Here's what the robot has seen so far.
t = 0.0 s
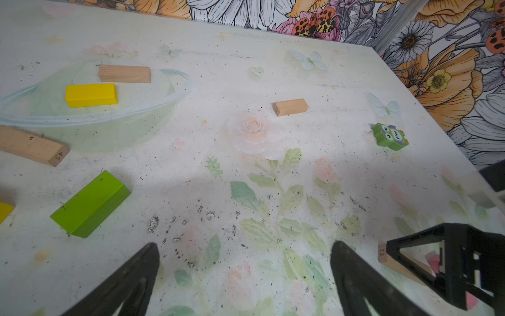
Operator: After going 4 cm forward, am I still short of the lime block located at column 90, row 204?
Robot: yep
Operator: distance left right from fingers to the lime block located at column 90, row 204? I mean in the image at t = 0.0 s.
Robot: left: 16.4 cm
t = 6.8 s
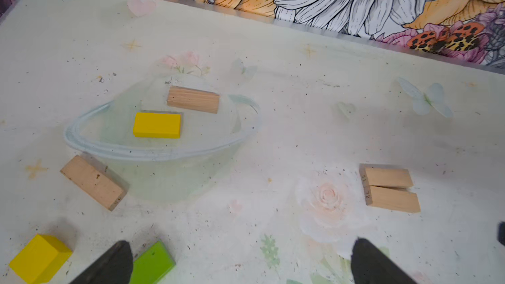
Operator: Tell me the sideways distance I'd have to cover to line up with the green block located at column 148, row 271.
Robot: left: 9.3 cm
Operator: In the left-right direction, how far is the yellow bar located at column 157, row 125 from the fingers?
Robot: left: 11.6 cm
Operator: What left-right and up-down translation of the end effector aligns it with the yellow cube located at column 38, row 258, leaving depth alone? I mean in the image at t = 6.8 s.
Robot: left: 19.5 cm / down: 11.8 cm
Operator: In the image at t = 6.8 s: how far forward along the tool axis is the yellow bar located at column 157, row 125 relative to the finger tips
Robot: 22.1 cm
